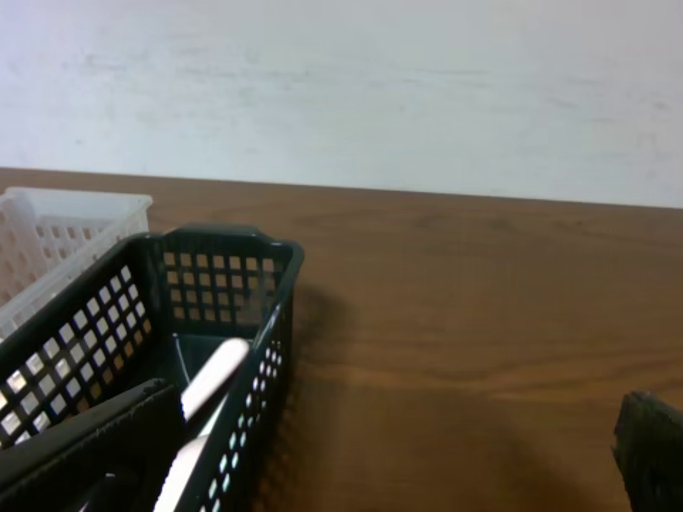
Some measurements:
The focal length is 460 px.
Aligning the TCP with the black basket located at <187, 289> requires a shift to the left.
Measured sideways from the fingers, the position of the white basket located at <32, 236> is 299 millimetres left.
